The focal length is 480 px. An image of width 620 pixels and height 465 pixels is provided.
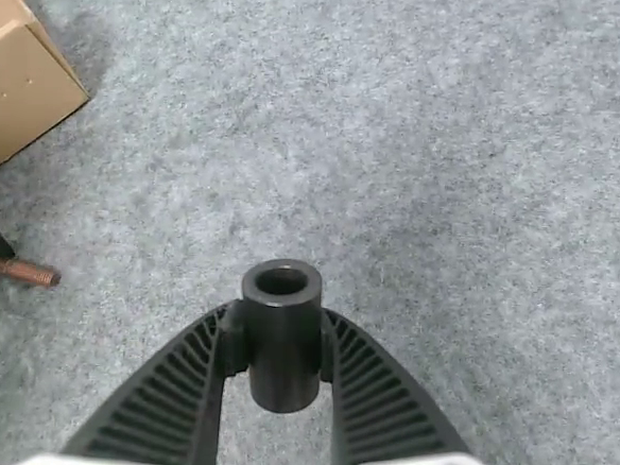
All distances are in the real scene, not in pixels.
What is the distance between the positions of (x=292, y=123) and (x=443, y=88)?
92 mm

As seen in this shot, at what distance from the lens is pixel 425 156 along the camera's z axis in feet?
0.882

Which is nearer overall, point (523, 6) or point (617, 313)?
point (617, 313)

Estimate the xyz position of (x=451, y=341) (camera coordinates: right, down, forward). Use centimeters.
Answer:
(6.7, 5.1, 22.5)

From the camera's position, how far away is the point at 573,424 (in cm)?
20.3

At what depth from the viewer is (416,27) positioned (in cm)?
30.9

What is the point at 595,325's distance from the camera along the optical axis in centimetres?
21.9

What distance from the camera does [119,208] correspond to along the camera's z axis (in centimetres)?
28.8

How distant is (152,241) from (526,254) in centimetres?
20.0

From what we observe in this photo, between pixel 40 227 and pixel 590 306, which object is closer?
pixel 590 306

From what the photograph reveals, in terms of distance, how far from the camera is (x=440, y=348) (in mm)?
225

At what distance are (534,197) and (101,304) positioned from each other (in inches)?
9.37

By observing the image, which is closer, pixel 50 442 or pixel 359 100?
pixel 50 442

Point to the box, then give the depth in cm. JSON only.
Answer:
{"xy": [7, 80], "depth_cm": 28.2}

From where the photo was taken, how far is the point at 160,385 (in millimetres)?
95

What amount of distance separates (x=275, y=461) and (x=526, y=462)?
10.8 cm

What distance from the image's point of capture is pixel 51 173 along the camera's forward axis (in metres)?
0.308

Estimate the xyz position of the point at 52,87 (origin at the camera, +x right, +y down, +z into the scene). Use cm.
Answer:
(-16.1, -9.1, 30.3)

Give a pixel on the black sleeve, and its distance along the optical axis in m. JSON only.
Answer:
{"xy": [281, 358], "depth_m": 0.120}
